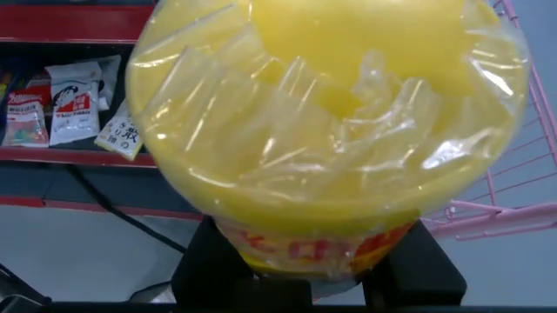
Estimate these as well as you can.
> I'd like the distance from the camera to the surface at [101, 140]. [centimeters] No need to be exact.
approximately 71 cm
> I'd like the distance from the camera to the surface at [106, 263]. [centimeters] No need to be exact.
approximately 107 cm
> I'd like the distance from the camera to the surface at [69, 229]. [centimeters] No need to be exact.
approximately 113 cm
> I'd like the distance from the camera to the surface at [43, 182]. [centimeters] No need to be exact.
approximately 115 cm
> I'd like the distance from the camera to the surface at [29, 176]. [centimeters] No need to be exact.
approximately 116 cm
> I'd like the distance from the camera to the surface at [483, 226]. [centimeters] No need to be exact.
approximately 40 cm
